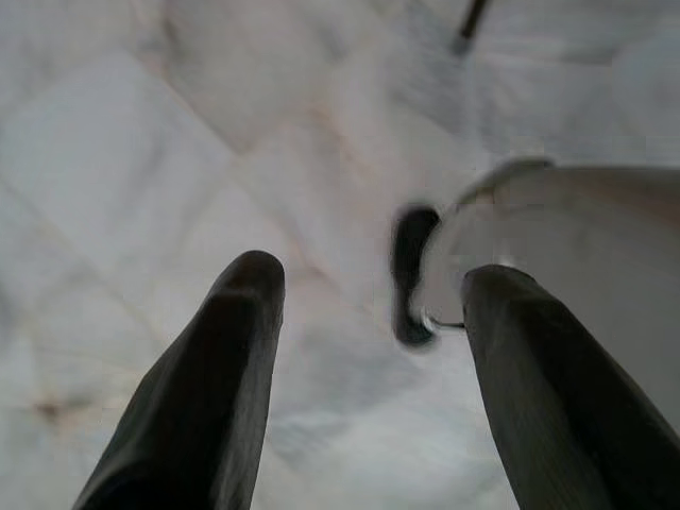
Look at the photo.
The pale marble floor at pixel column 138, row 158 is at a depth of 25.3 inches.
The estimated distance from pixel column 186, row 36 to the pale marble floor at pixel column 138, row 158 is 7.5 inches.
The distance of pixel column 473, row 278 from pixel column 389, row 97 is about 21.5 inches.
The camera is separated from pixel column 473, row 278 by 4.0 inches.
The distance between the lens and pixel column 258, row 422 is 3.0 inches.
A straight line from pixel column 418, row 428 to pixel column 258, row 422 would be 23.6 inches long.
